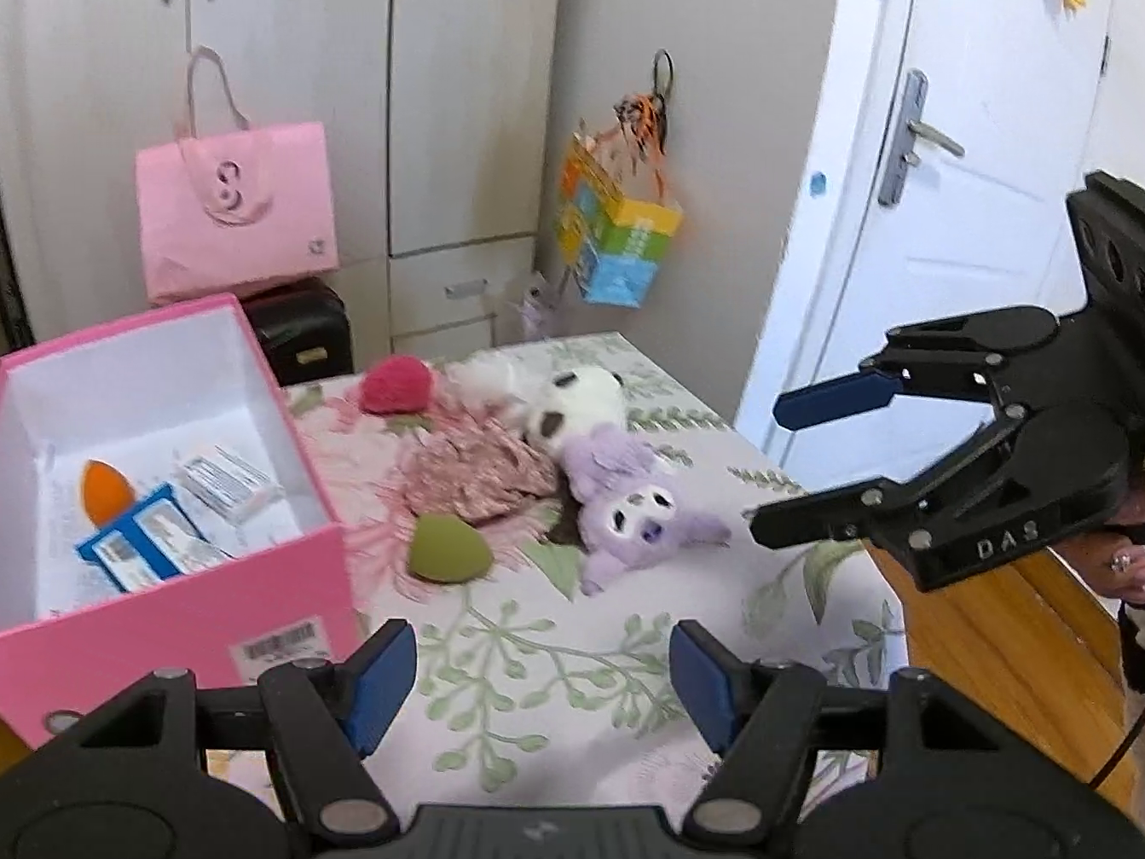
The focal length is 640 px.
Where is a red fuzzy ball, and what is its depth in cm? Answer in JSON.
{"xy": [398, 386], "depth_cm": 51.4}
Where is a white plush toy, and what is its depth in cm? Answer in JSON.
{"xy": [582, 397], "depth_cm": 45.1}
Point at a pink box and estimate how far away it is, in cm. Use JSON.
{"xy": [137, 394], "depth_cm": 44.1}
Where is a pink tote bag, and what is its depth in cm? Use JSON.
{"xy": [237, 213], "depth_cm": 85.3}
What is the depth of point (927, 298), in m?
0.962
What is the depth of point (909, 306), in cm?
95.9
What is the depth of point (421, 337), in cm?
135.0
